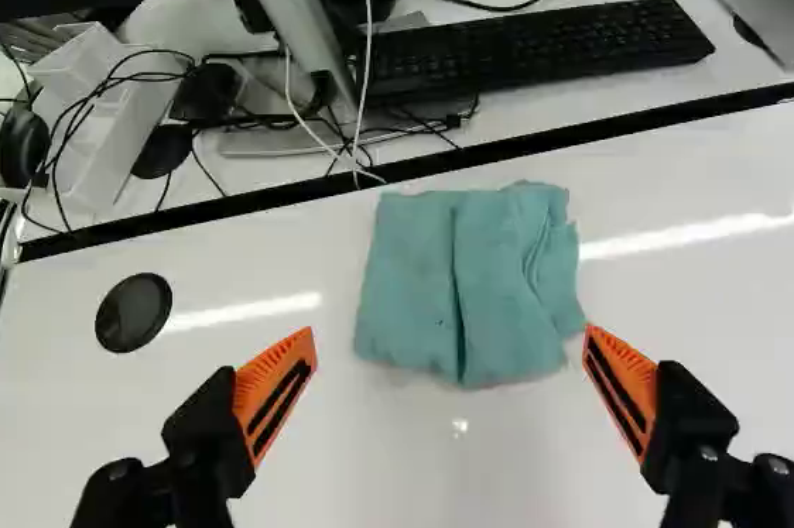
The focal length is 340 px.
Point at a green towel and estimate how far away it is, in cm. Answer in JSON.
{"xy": [468, 297], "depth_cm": 31.6}
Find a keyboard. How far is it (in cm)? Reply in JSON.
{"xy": [437, 62], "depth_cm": 41.8}
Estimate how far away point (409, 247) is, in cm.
34.8
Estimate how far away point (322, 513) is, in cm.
28.2
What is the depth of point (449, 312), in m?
0.31
